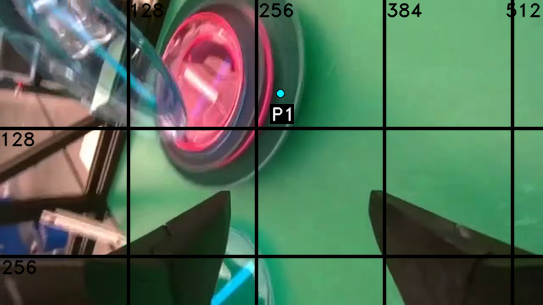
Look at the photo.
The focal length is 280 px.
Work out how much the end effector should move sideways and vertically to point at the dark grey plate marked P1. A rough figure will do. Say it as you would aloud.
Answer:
Left two millimetres, up sixteen millimetres.
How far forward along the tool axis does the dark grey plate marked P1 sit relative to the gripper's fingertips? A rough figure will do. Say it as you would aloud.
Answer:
One hundred eighty-two millimetres.
